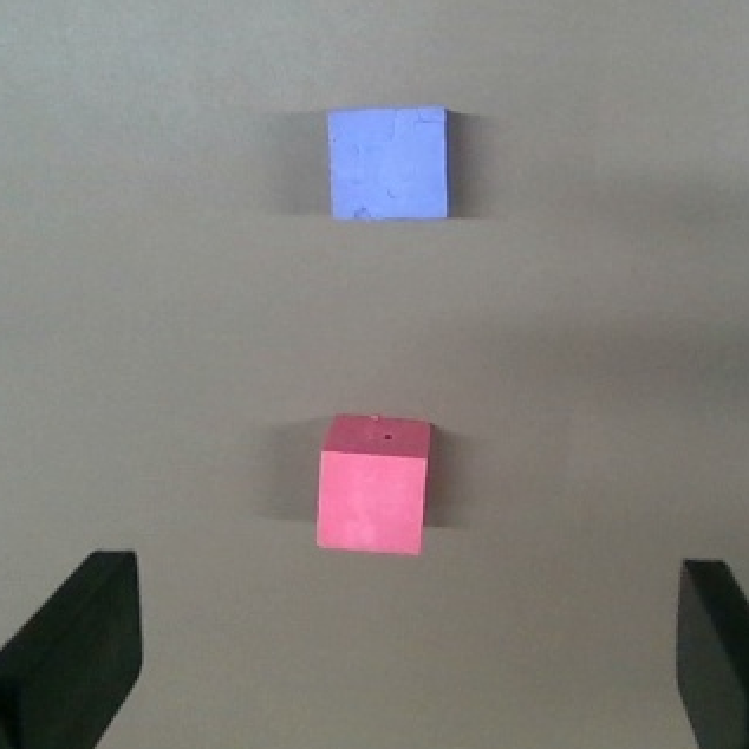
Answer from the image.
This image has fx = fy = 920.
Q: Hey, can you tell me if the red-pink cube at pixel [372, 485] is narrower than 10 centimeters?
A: yes
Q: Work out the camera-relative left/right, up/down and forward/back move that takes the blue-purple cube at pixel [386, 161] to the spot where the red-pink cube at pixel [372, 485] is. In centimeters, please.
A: left: 1.1 centimeters, down: 18.0 centimeters and forward: 3.3 centimeters
